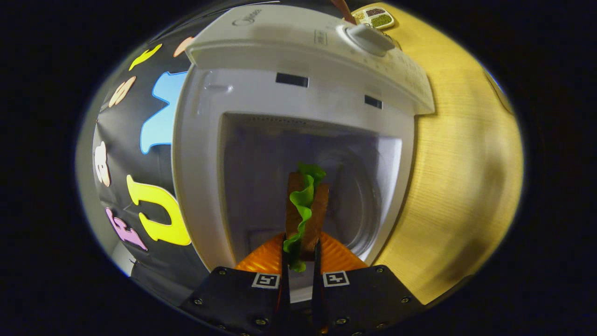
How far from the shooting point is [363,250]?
192 mm

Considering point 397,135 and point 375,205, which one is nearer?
point 397,135

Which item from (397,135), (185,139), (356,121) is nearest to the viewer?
(185,139)

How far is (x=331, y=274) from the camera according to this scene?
2.45 inches

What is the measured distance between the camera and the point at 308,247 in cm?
10.2

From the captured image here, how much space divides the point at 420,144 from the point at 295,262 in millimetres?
219

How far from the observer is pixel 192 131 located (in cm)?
6.1

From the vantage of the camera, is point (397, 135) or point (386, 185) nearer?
point (397, 135)

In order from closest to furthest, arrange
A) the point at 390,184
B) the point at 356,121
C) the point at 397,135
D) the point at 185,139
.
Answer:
1. the point at 185,139
2. the point at 356,121
3. the point at 397,135
4. the point at 390,184

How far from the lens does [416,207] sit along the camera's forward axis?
0.538ft

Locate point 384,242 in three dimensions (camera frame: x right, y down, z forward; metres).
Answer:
(0.140, 0.133, 0.192)

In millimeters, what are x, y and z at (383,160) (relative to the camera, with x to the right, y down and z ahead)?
(104, -16, 165)

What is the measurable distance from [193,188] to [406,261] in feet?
0.976

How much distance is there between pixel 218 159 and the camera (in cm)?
7.5

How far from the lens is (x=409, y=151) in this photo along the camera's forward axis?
0.147 metres

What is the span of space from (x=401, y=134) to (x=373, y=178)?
7.8 cm

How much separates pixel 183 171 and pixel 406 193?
0.258 metres

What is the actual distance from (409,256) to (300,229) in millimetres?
213

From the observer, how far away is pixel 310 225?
0.351 ft

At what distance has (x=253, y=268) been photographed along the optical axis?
7.2 cm

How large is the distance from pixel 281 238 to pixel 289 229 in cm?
2.0

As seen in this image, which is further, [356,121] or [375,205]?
[375,205]

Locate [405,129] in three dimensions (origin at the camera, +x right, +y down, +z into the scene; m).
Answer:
(0.122, -0.054, 0.134)
